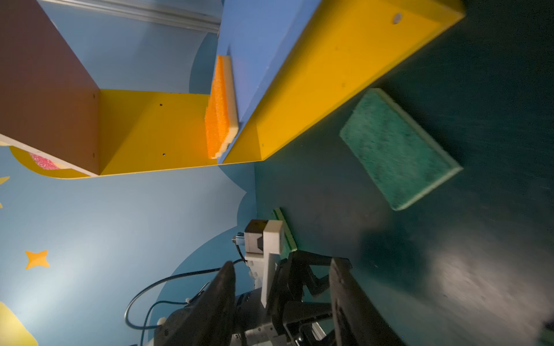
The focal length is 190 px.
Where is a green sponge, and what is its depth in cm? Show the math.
Position in the image: (408, 165)
Endpoints: (352, 113), (430, 191)
Apparent span = √((430 - 352)² + (191 - 113)²) = 110 px
Real span ≈ 11.6 cm
Distance = focal length × real span / apparent span = 190 × 11.6 / 110 = 20.0 cm
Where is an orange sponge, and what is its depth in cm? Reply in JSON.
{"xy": [222, 119], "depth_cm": 30.0}
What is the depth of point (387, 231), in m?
0.242
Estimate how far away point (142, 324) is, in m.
0.668
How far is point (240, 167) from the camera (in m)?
0.756
